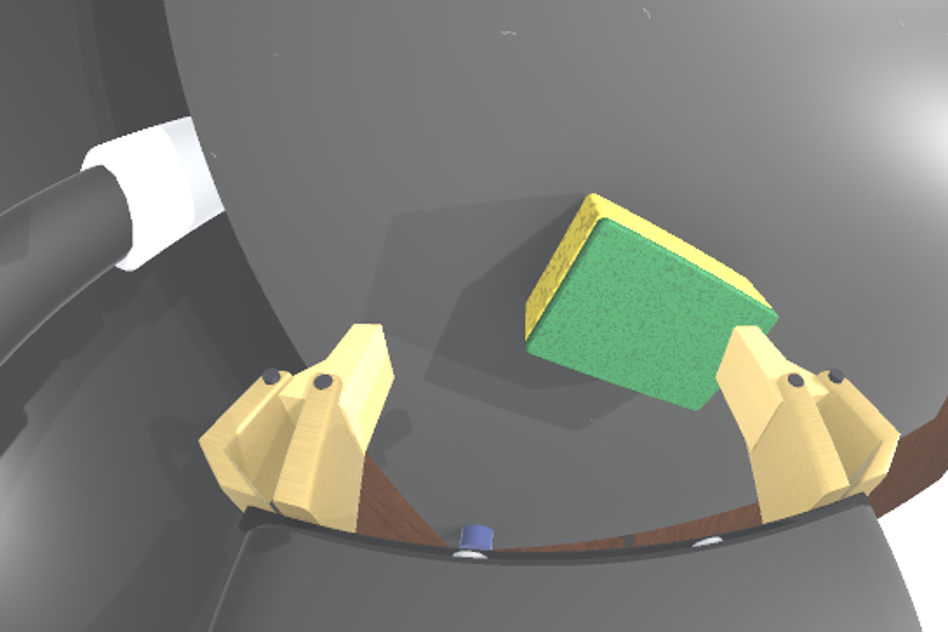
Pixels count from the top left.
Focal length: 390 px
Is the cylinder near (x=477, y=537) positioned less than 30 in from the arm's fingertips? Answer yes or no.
yes

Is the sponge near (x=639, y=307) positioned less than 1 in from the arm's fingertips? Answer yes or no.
no

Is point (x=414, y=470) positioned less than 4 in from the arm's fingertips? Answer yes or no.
no

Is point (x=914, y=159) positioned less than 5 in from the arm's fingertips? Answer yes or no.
no

